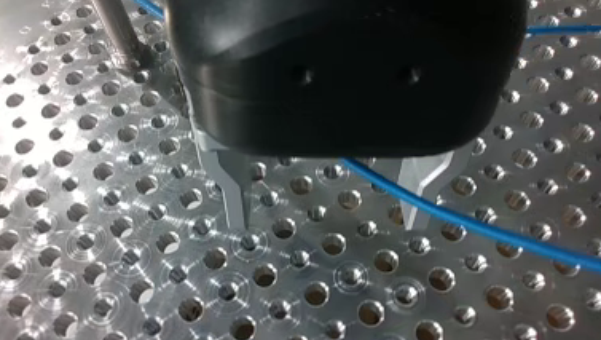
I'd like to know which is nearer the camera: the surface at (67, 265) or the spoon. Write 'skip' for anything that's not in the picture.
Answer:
skip
